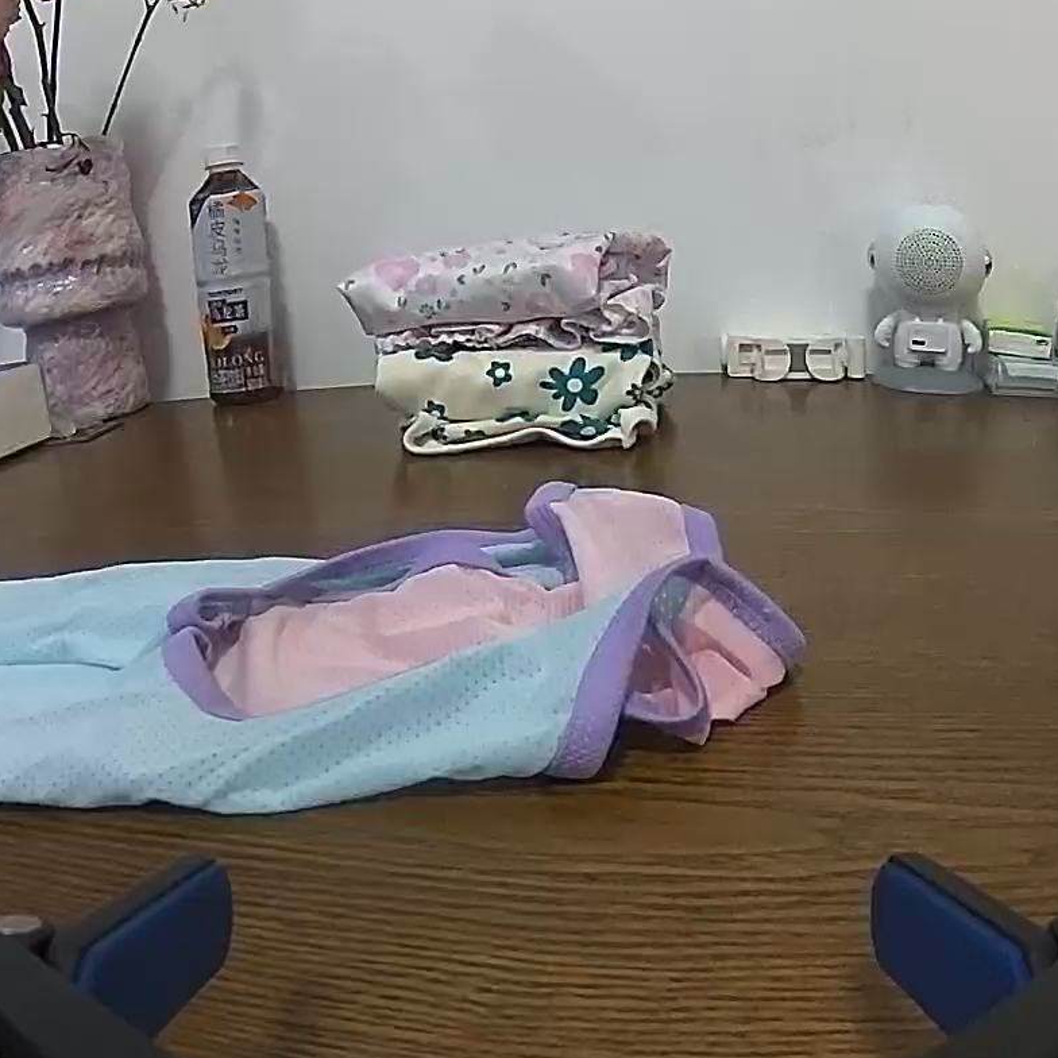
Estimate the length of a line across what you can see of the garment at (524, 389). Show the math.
Real span: about 5.1 cm
Edge pixels: (524, 350), (524, 440)
Apparent span = 440 - 350 = 90 px
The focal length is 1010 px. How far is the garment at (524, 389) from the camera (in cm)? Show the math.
Distance from the camera = focal length * real span / apparent span = 1010 * 5.1 / 90 = 57.2 cm
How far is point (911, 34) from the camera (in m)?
0.62
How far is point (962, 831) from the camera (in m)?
0.21
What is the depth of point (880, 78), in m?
0.64
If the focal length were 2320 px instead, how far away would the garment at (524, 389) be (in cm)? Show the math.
Distance from the camera = focal length * real span / apparent span = 2320 * 5.1 / 90 = 131.5 cm
